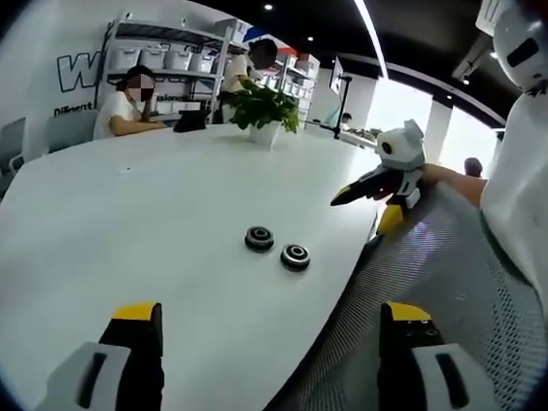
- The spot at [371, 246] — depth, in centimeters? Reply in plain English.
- The range from the camera to the spot at [371, 246] is 36.1 cm.
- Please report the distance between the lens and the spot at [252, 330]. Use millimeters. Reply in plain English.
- In camera coordinates, the spot at [252, 330] has a depth of 184 mm.
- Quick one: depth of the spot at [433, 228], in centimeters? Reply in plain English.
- The spot at [433, 228] is at a depth of 22.3 cm.
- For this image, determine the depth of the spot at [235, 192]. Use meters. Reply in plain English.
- In this image, the depth of the spot at [235, 192] is roughly 0.456 m.
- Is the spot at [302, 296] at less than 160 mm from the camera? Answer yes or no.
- No.
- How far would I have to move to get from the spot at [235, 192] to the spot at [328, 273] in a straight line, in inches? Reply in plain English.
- Measured in 3D, the distance from the spot at [235, 192] to the spot at [328, 273] is 10.7 in.
